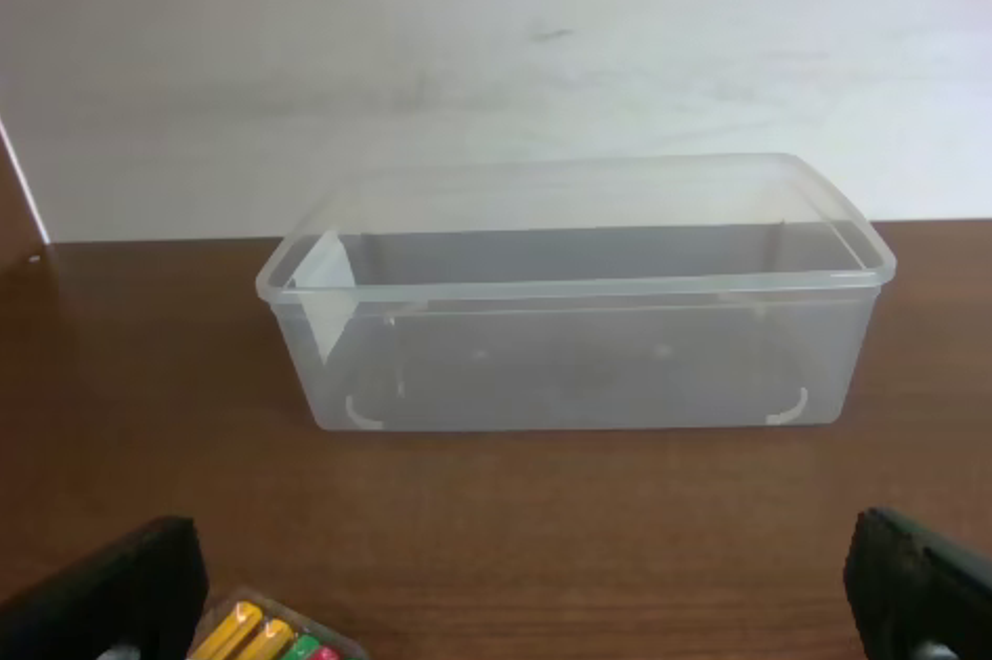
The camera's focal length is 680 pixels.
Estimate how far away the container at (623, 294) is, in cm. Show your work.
Physical span: about 29.9 cm
Edges: (263, 297), (879, 289)
Span in pixels = sqrt((879 - 263)^2 + (297 - 289)^2) = 616 px
Distance from the camera = focal length * physical span / span in pixels = 680 * 29.9 / 616 = 33.0 cm
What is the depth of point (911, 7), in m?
0.522
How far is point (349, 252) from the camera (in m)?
0.467
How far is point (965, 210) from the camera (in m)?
0.590
